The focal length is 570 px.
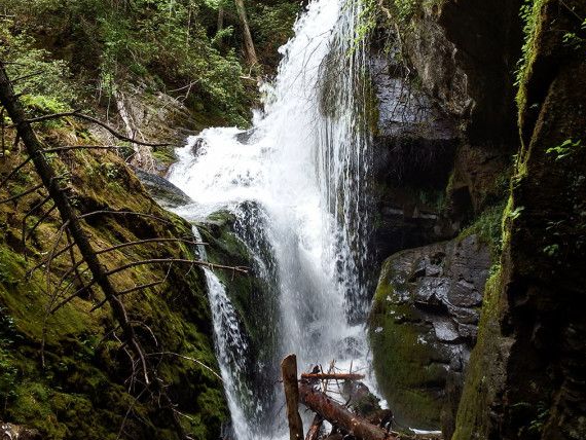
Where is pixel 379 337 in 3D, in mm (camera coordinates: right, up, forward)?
(1904, -2578, 12465)

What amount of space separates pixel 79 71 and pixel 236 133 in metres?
5.07

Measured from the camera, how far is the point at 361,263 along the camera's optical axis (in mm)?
14651

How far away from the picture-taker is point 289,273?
13712 millimetres

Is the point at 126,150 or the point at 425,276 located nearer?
the point at 425,276

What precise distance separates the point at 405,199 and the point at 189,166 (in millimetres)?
6354

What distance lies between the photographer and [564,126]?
4.07m

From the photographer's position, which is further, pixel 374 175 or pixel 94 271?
pixel 374 175

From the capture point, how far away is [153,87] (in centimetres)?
1824

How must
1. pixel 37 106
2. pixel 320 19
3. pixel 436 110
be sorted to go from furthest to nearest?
pixel 320 19 > pixel 436 110 > pixel 37 106

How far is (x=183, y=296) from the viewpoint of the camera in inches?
336

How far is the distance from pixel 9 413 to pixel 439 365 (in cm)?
885

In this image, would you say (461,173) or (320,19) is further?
(320,19)

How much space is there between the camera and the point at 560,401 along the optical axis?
3819 millimetres

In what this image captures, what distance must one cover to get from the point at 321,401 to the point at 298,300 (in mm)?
5005

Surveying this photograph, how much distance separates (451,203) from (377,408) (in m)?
5.52

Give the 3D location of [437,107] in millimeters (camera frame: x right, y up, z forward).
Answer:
(3415, 2662, 13411)

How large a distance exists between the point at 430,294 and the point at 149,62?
489 inches

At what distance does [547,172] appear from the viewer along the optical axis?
4.07 metres

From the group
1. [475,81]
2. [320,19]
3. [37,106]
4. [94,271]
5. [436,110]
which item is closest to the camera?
[94,271]

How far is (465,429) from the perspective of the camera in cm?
531

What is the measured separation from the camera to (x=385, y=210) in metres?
14.3

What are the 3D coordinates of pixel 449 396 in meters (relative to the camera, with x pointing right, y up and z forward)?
(2.45, -2.75, 8.89)
